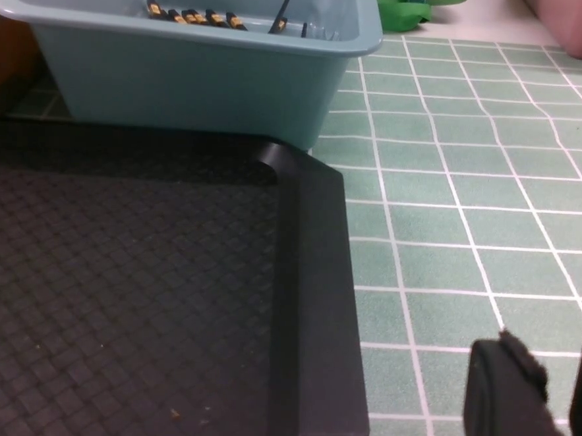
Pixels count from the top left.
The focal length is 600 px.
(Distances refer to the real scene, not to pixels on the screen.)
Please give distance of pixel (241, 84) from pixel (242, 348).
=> Around 17.4 cm.
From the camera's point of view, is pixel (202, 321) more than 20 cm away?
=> Yes.
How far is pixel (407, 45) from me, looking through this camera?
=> Around 61.3 cm.
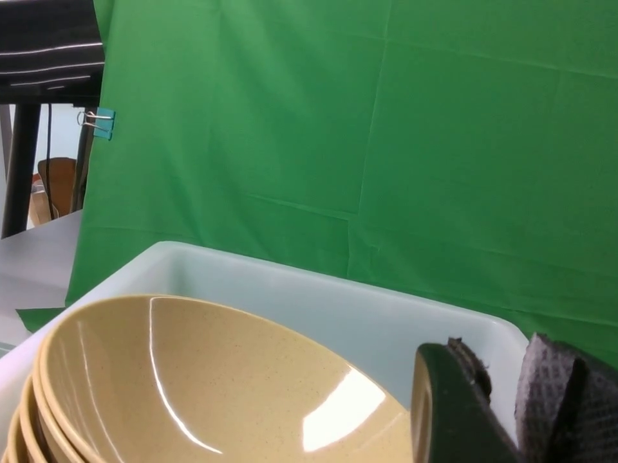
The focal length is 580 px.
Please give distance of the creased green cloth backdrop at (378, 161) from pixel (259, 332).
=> Around 30.4 cm.
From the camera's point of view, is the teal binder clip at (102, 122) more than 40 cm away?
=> Yes.
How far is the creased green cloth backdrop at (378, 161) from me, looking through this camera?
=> Around 66.0 cm.
